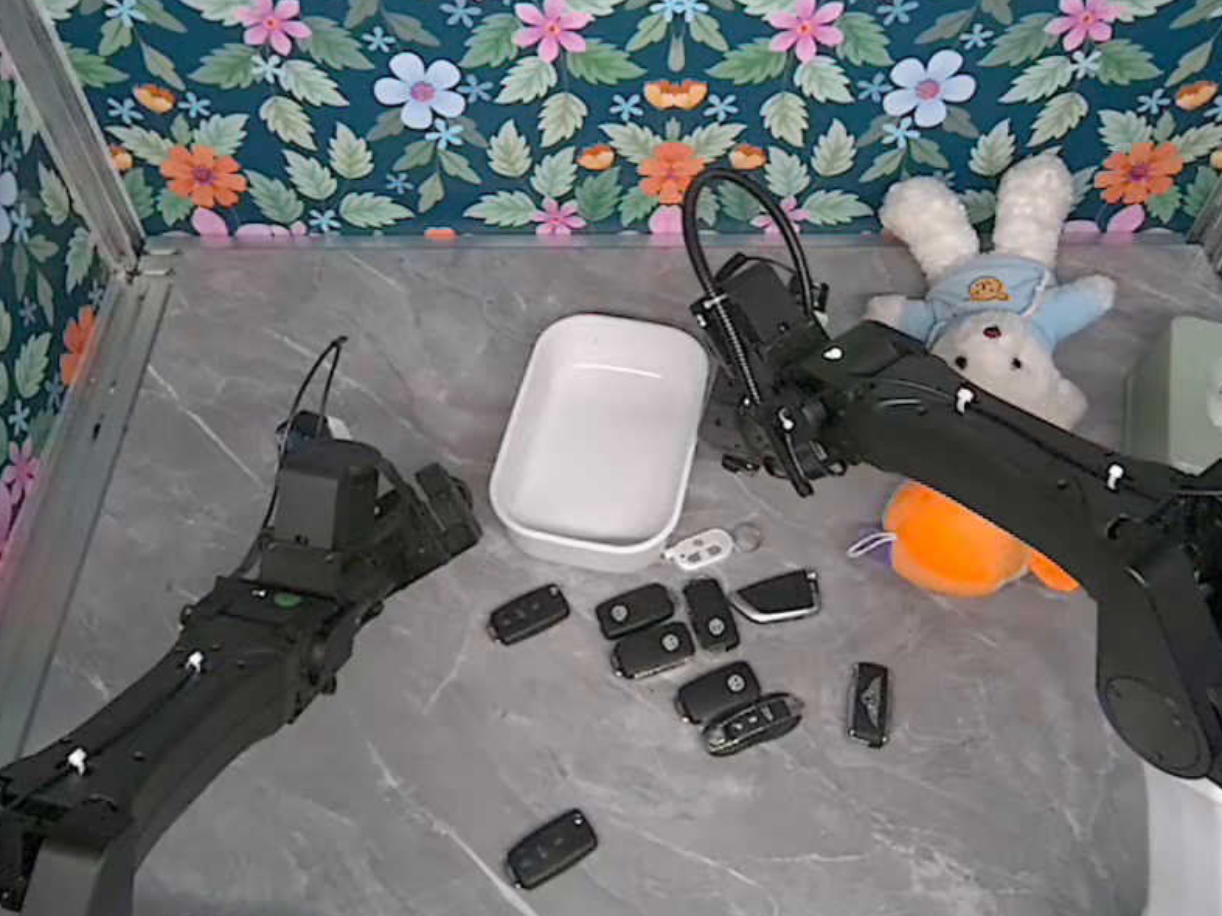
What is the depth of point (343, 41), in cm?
107.4
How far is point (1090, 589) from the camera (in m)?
0.52
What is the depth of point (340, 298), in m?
1.18
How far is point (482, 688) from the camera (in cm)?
92.0
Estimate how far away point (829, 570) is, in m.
0.98
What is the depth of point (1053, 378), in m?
1.02
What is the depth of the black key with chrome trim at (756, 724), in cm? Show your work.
Edge pixels: (705, 746), (808, 702)
Actual size ≈ 8.8 cm
Size in the image = √((808 - 705)² + (746 - 702)²) = 112 px
Focal length ≈ 1140 px
Depth = focal length · actual size / size in the image = 1140 · 8.8 / 112 = 89.6 cm
